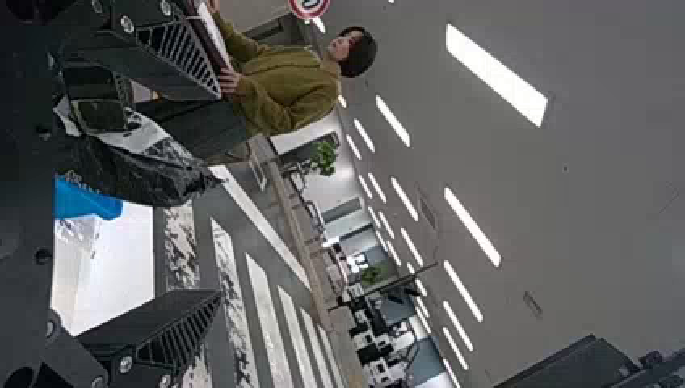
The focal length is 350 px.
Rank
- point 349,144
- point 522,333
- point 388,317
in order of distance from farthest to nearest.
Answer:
point 388,317 > point 349,144 > point 522,333

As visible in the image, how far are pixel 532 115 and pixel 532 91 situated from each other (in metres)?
0.182

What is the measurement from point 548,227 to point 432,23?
7.508 ft

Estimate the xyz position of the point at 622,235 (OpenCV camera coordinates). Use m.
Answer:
(1.777, 0.277, 2.249)

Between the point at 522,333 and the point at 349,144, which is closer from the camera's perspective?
the point at 522,333

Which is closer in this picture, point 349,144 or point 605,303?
point 605,303

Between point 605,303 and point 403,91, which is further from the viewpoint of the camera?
point 403,91

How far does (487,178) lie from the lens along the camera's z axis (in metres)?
3.781

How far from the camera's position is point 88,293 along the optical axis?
477mm

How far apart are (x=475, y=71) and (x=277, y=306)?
317.7 cm

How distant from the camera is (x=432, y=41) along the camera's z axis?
12.237ft

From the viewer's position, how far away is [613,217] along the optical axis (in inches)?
89.34

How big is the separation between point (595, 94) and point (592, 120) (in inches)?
6.73

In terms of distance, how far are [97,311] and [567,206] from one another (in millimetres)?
2988

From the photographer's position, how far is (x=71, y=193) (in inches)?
17.12

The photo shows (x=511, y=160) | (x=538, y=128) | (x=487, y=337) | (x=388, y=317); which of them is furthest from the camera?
(x=388, y=317)

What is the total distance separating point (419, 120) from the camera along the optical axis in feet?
16.390

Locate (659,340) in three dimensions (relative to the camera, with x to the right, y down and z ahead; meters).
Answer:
(2.087, 0.991, 2.336)

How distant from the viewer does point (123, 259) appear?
581 mm

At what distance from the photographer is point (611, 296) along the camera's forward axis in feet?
8.574

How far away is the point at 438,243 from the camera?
21.804 feet

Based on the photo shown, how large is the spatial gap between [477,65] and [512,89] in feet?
1.438

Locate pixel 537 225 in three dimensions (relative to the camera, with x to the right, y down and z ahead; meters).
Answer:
(1.735, 0.304, 3.203)
